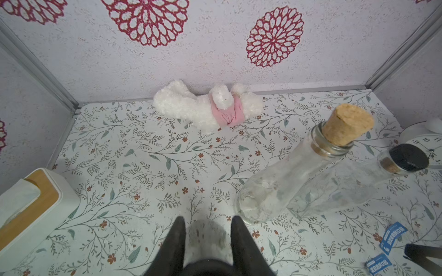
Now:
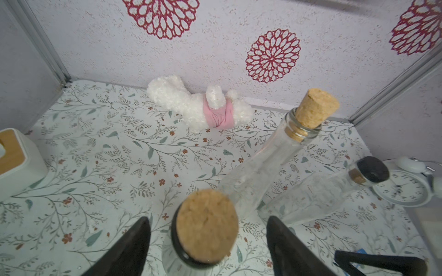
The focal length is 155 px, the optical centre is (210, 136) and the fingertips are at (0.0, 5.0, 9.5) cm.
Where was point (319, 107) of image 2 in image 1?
[352, 129]
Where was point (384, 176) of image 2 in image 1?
[422, 165]
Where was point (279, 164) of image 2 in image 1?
[306, 173]
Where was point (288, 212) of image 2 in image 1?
[314, 198]
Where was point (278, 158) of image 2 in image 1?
[306, 170]
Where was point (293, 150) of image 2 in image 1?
[320, 164]
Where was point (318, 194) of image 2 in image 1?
[347, 181]
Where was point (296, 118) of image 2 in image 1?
[324, 136]
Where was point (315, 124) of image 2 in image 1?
[347, 142]
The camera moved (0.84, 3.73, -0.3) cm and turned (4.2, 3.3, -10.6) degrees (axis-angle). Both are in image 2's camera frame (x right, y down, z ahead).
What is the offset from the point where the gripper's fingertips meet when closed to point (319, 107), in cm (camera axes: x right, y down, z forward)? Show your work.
Match in image 1: (352, 129)
Lens distortion: small
Without the rotation = (352, 129) rotated by (-4.2, -3.3, 10.6) degrees = (335, 165)
Disparity in y = 165 - 107 = 58 px
Pixels from centre = 165 - 136 = 29 px
Depth = (focal length × move down - pixels from centre × move ahead) / disparity = (155 × 3.73 - 29 × (-0.3)) / 58 = (578.15 - (-8.7)) / 58 = 586.85 / 58 = 10.1 cm
Right of the camera = (x - centre x) × depth / focal length = (319 - 210) × 10.1 / 155 = 7.1 cm
Down from the camera = (y - centre y) × depth / focal length = (107 - 136) × 10.1 / 155 = -1.9 cm
From the fingertips = (right, down, depth) - fingertips = (7.1, -1.9, 10.1) - (0.0, 5.0, 9.5) = (7.1, -6.9, 0.6) cm
Between the fingers? no
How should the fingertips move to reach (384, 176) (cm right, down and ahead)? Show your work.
Match in image 1: (422, 165)
Lens distortion: small
Without the rotation = (422, 165) rotated by (-4.2, -3.3, 10.6) degrees = (394, 211)
Disparity in y = 211 - 176 = 35 px
Pixels from centre = 211 - 136 = 75 px
Depth = (focal length × move down - pixels from centre × move ahead) / disparity = (155 × 3.73 - 75 × (-0.3)) / 35 = (578.15 - (-22.5)) / 35 = 600.65 / 35 = 17.2 cm
Right of the camera ≈ 19.4 cm
Down from the camera ≈ 4.2 cm
From the fingertips = (right, down, depth) - fingertips = (19.4, 4.2, 17.2) - (0.0, 5.0, 9.5) = (19.4, -0.8, 7.7) cm
Between the fingers? no
